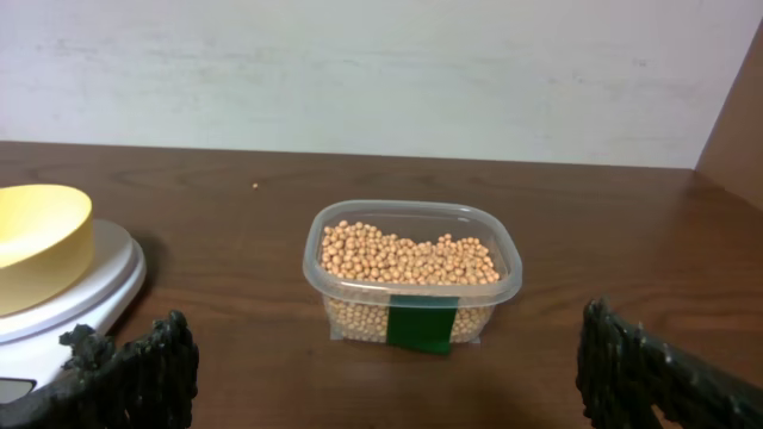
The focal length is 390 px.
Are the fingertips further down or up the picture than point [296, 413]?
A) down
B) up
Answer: B) up
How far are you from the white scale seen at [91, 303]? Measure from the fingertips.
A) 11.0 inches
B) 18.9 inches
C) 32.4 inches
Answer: A) 11.0 inches
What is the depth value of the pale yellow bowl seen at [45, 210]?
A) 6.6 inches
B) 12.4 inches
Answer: B) 12.4 inches
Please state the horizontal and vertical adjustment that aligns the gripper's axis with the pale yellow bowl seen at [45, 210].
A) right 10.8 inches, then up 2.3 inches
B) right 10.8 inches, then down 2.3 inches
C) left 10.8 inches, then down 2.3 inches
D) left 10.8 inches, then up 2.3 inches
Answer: C) left 10.8 inches, then down 2.3 inches
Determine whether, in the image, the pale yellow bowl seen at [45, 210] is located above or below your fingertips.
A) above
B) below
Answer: A) above
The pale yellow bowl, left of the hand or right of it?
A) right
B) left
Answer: B) left
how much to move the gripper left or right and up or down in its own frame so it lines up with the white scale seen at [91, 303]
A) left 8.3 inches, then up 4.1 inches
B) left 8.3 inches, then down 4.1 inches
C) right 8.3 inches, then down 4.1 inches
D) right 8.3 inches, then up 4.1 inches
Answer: B) left 8.3 inches, then down 4.1 inches
